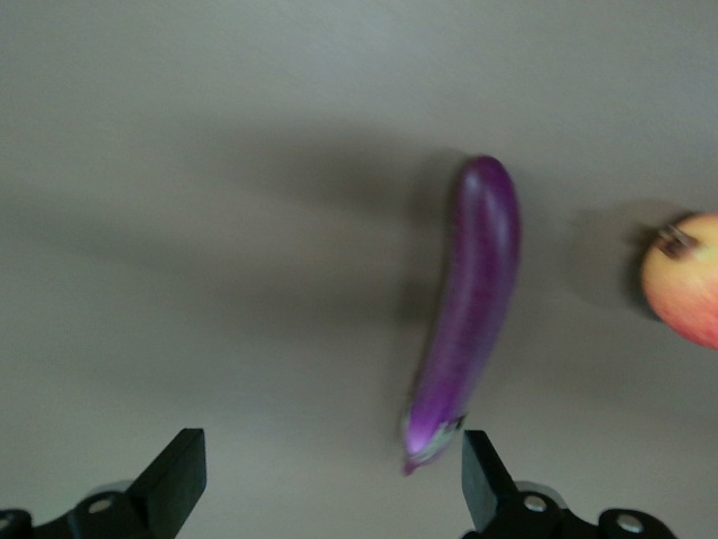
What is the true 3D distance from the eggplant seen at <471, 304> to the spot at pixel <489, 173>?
In the real scene, the eggplant seen at <471, 304> and the spot at pixel <489, 173> are separated by 7.9 centimeters, point to point.

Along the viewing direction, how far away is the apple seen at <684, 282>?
The apple seen at <684, 282> lies at roughly 25.1 centimeters from the camera.

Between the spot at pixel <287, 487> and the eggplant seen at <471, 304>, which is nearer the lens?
The nearer to the camera, of the eggplant seen at <471, 304> and the spot at pixel <287, 487>, is the eggplant seen at <471, 304>.

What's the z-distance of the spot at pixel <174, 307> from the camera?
Measured from the camera, the spot at pixel <174, 307> is 30.0 centimeters away.

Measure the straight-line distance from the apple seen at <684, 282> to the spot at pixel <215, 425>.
Taking depth into account, the apple seen at <684, 282> and the spot at pixel <215, 425> are 33.9 centimeters apart.

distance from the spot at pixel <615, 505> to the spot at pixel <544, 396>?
The segment joining the spot at pixel <615, 505> and the spot at pixel <544, 396> has a length of 15.2 centimeters.

